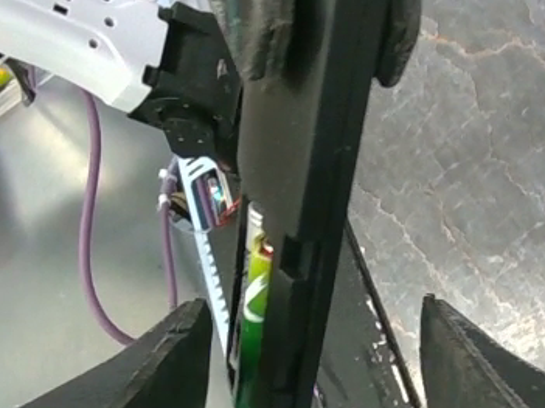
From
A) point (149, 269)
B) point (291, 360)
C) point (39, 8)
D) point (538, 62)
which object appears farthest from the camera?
point (149, 269)

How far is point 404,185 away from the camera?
49.5 centimetres

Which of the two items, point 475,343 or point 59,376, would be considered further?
point 59,376

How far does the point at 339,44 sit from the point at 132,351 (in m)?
0.060

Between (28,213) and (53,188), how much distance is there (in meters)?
0.039

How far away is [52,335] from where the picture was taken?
63.7 centimetres

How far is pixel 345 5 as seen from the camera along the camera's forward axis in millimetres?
95

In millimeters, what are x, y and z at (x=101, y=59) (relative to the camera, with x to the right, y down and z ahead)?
(-105, -89, 430)

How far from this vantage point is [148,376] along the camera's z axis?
97mm

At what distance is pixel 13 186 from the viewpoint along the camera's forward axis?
2.483 feet

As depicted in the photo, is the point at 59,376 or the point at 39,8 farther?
the point at 59,376

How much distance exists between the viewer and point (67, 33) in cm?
42.0

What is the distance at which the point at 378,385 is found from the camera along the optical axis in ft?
1.471

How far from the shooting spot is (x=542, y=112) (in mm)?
457

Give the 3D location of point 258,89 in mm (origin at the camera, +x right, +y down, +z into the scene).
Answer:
(-2, -20, 122)

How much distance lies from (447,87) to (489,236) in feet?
0.415

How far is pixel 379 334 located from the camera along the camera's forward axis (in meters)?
0.461

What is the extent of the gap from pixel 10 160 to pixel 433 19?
497 millimetres

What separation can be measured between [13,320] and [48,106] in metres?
0.245

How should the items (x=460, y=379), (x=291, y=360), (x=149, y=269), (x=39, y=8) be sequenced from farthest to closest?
(x=149, y=269) > (x=39, y=8) > (x=291, y=360) > (x=460, y=379)

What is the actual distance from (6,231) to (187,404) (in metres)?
0.671

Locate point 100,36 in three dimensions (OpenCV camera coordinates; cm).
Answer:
(-10.6, -10.3, 42.9)

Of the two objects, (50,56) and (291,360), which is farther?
(50,56)
